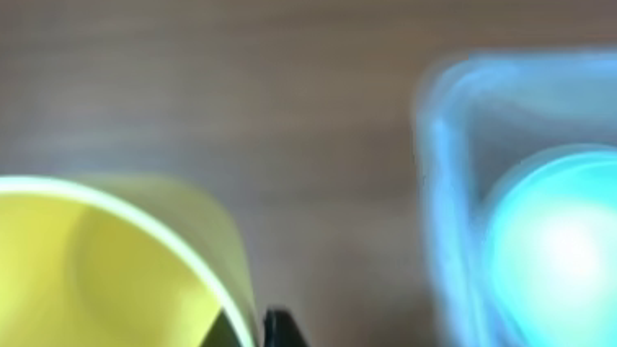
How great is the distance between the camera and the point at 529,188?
27.8cm

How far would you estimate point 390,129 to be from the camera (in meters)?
0.365

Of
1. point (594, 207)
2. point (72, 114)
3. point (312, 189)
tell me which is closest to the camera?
point (594, 207)

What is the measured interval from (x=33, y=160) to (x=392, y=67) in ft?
0.875

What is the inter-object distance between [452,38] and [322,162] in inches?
5.24

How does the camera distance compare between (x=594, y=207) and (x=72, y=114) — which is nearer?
(x=594, y=207)

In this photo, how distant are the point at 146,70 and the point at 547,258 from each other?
29.4 cm

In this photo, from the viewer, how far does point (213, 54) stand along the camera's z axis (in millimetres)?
389

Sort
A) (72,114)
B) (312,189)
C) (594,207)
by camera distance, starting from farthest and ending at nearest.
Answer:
(72,114)
(312,189)
(594,207)

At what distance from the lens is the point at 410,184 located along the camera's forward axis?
35.3 cm

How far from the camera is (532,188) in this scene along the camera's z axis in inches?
10.98

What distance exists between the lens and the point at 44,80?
387 mm

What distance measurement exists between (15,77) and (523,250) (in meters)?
0.375

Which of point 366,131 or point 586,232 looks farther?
point 366,131

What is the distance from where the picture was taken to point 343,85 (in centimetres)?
37.7

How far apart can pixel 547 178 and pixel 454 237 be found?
0.097m

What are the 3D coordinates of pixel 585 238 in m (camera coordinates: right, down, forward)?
(0.155, 0.036, 0.315)

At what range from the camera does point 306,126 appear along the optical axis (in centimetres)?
36.8

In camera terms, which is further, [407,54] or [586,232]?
[407,54]

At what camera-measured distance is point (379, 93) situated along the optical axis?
14.73 inches

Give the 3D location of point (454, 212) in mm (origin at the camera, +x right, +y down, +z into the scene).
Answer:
(56, 15, 214)

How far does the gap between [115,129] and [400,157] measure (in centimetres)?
20.2

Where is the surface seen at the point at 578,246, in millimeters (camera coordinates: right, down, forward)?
(151, 41, 314)
